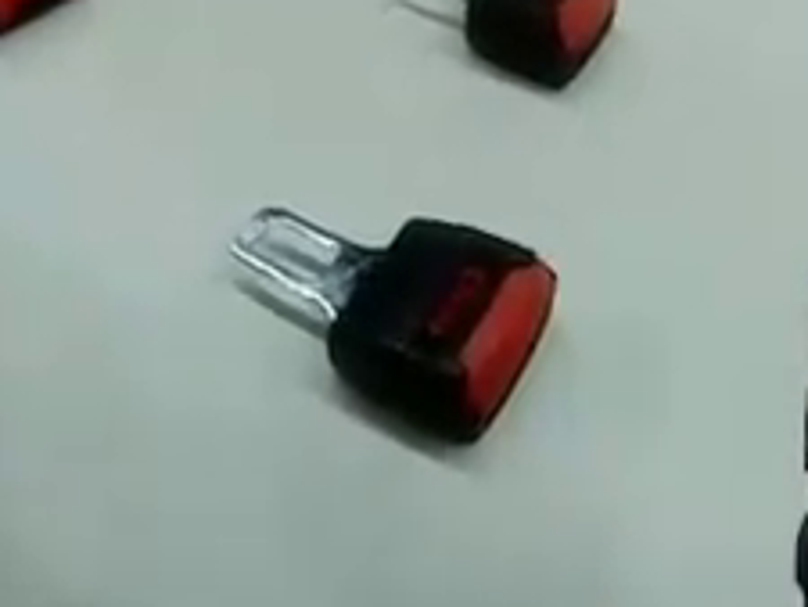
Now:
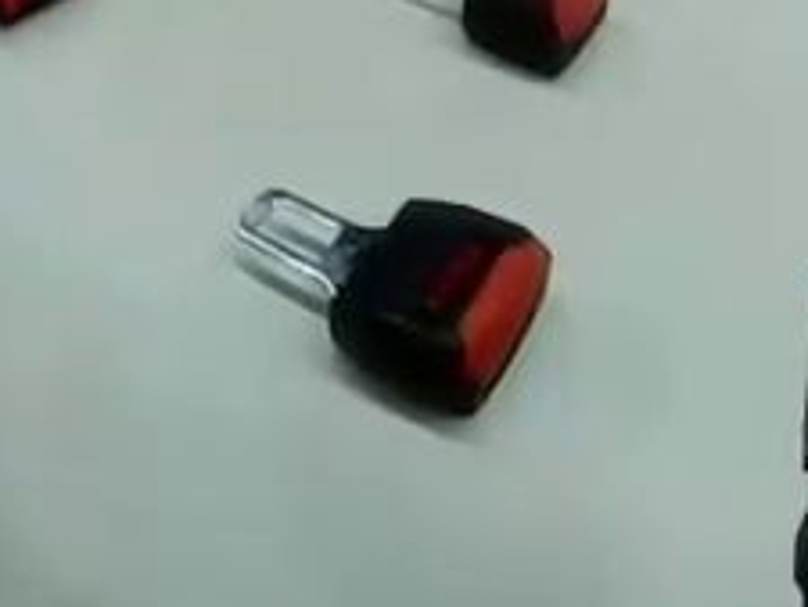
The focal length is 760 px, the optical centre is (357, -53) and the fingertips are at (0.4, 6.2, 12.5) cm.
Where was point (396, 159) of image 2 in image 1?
[396, 171]
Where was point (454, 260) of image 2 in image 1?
[457, 287]
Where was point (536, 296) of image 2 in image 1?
[540, 323]
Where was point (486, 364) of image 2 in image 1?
[489, 393]
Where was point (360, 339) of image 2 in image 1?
[360, 364]
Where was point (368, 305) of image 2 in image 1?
[368, 330]
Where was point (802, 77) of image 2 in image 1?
out of view
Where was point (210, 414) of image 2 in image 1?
[204, 437]
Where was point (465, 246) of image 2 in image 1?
[468, 271]
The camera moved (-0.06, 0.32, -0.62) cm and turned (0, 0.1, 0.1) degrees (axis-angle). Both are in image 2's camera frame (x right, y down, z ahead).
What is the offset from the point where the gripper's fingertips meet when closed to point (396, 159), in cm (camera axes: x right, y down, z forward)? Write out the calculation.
Same point in image 1: (396, 171)
Lens distortion: too large to triangulate
Depth ≈ 25.3 cm
Right of the camera ≈ 1.3 cm
Down from the camera ≈ 7.3 cm
Offset = (right, down, depth) - fingertips = (1.3, 7.3, 25.3) - (0.4, 6.2, 12.5) = (0.9, 1.1, 12.8) cm
Between the fingers? no
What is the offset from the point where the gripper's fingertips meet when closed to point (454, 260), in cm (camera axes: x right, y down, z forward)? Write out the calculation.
Same point in image 1: (457, 287)
Lens distortion: too large to triangulate
Depth ≈ 18.7 cm
Right of the camera ≈ 2.5 cm
Down from the camera ≈ 8.2 cm
Offset = (right, down, depth) - fingertips = (2.5, 8.2, 18.7) - (0.4, 6.2, 12.5) = (2.1, 2.0, 6.2) cm
Between the fingers? no
